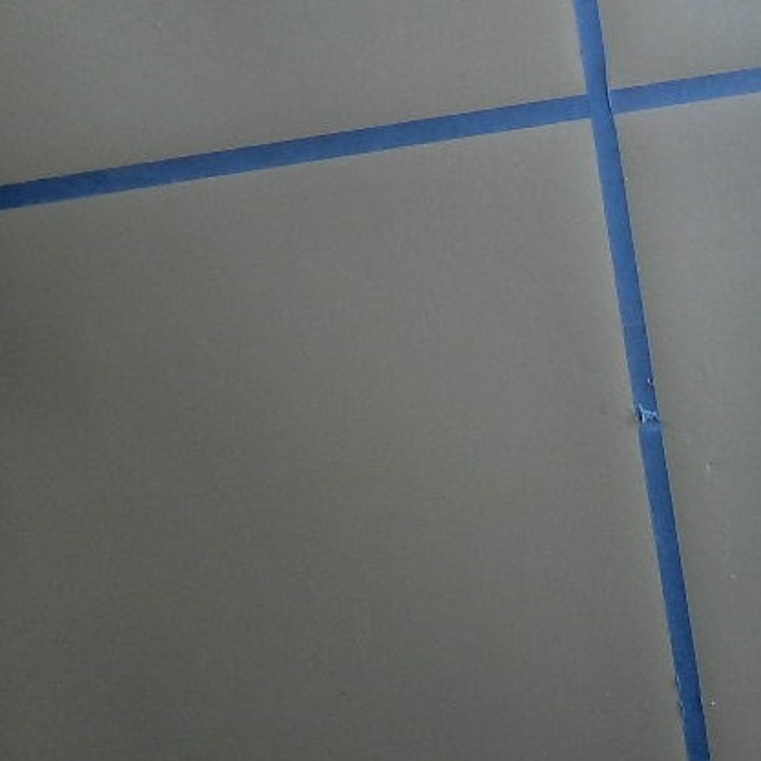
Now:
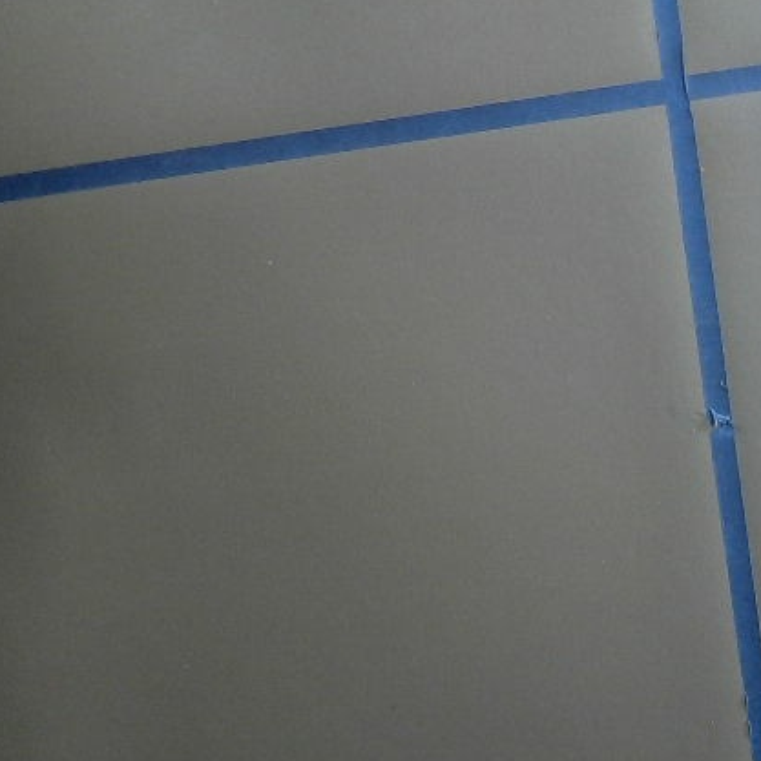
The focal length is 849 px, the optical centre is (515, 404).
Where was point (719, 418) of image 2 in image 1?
[647, 414]
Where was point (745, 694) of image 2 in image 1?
[676, 675]
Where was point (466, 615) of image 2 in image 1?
[410, 605]
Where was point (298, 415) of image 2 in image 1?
[246, 416]
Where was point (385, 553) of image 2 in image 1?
[332, 547]
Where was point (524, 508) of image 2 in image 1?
[464, 502]
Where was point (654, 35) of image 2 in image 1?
[578, 52]
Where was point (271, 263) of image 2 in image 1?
[217, 272]
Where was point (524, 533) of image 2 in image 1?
[464, 526]
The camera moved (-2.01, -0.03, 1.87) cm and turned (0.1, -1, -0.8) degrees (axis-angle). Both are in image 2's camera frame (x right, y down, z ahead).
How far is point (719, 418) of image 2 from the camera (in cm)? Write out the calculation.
Same point in image 1: (647, 414)
Lens distortion: small
Without the rotation = (647, 414) rotated by (-0.1, 1, 0.8) degrees = (662, 417)
Parallax in x = 662 - 719 = -57 px
Pixels from centre = 662 - 515 = 147 px
Depth = (focal length · move right - pixels from centre · move ahead) / parallax = (849 · (-2.01) - 147 · 1.87) / (-57) = (-1706.49 - 274.89) / (-57) = -1981.38 / (-57) = 34.8 cm
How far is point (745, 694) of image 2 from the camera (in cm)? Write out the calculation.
Same point in image 1: (676, 675)
Lens distortion: small
Without the rotation = (676, 675) rotated by (-0.1, 1, 0.8) degrees = (688, 680)
Parallax in x = 688 - 745 = -57 px
Pixels from centre = 688 - 515 = 173 px
Depth = (focal length · move right - pixels from centre · move ahead) / parallax = (849 · (-2.01) - 173 · 1.87) / (-57) = (-1706.49 - 323.51) / (-57) = -2030 / (-57) = 35.6 cm
